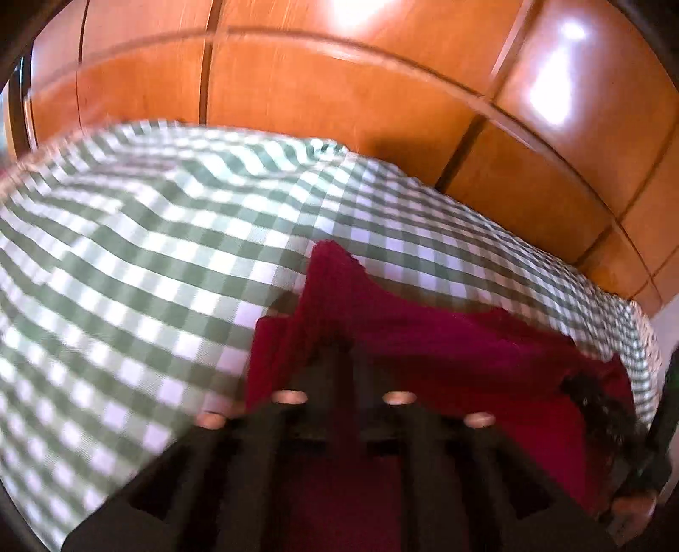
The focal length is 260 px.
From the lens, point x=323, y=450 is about 6.1 cm away.
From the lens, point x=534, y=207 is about 33.8 cm away.
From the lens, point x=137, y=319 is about 12.0 cm away.
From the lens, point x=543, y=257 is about 38.1 cm away.
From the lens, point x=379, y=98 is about 26.7 cm away.
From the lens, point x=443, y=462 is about 4.8 cm away.
